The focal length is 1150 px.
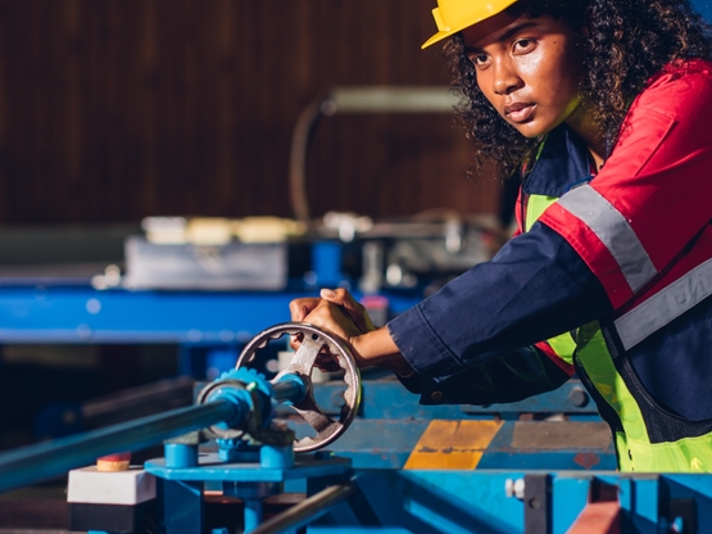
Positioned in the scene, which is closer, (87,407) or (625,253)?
(625,253)

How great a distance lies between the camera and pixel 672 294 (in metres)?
1.32

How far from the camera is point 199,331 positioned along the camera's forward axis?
4.25 m

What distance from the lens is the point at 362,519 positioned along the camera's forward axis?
1270mm

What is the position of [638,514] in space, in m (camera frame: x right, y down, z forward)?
(0.29, 0.25, 1.15)

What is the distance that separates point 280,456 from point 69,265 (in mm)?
6853

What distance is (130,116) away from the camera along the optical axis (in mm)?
8074

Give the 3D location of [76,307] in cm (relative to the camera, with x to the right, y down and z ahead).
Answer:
(-106, 15, 440)

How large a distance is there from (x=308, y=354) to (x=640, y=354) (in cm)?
40

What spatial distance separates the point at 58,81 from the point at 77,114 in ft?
0.92

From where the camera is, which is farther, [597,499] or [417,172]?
[417,172]

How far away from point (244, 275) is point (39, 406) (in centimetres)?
235

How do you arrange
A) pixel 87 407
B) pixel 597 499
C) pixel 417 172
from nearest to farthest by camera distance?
pixel 597 499 → pixel 87 407 → pixel 417 172

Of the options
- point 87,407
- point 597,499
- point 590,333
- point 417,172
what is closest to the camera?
point 597,499

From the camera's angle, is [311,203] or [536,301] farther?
[311,203]

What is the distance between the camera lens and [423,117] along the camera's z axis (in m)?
7.72

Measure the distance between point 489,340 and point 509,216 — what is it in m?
3.63

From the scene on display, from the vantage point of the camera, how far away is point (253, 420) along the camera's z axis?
1199mm

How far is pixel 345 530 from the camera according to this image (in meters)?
1.26

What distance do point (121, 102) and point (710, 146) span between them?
23.5 ft

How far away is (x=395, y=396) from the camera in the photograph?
2.23 meters

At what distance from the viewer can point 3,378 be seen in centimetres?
605

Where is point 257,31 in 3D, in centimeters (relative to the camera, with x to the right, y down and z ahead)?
(-68, -163, 795)
